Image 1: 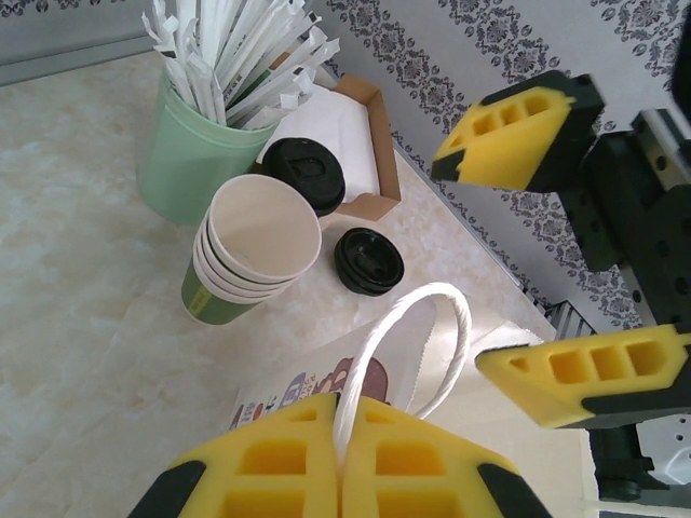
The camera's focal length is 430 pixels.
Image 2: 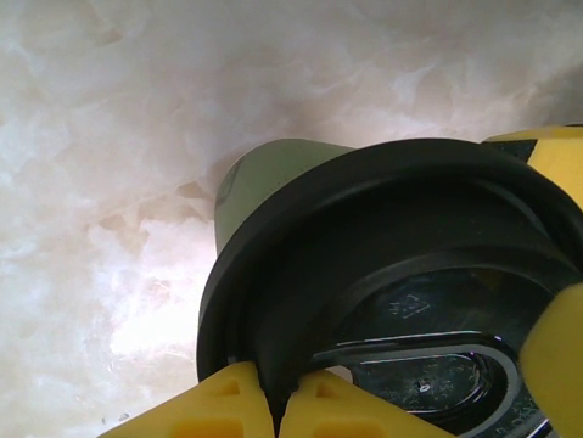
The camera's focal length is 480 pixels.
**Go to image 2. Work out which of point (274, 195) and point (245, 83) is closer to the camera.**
It looks like point (274, 195) is nearer.

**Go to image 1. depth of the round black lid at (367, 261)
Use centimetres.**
53.8 centimetres or so.

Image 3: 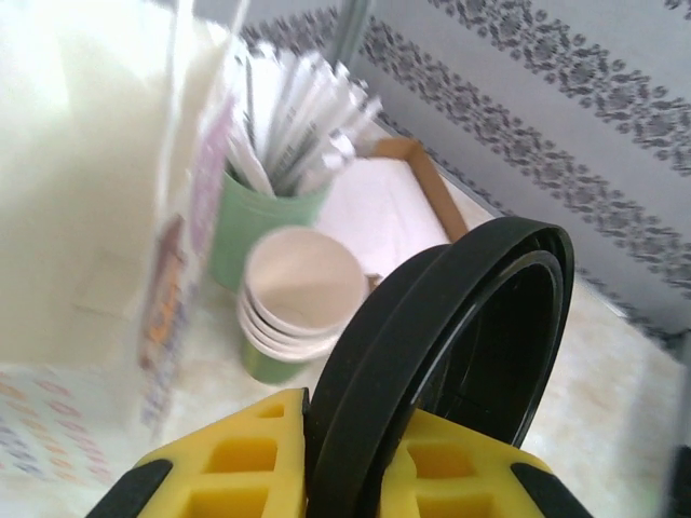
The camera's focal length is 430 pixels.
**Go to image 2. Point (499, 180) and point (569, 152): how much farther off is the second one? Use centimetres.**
5.2 centimetres.

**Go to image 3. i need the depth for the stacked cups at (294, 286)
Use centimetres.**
Depth: 36.4 centimetres.

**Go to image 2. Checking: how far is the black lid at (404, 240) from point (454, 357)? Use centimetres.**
3.5 centimetres

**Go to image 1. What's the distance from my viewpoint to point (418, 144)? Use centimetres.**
Roughly 77.6 centimetres from the viewpoint.

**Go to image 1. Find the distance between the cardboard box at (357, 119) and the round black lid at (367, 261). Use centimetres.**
It's about 24.4 centimetres.

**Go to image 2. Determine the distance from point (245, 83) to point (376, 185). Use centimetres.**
13.8 centimetres

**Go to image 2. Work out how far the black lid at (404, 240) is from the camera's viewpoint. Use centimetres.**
About 7.7 centimetres from the camera.

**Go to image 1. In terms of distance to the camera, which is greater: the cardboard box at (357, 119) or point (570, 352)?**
Probably the cardboard box at (357, 119).

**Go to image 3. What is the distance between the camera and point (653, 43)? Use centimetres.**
50.4 centimetres.

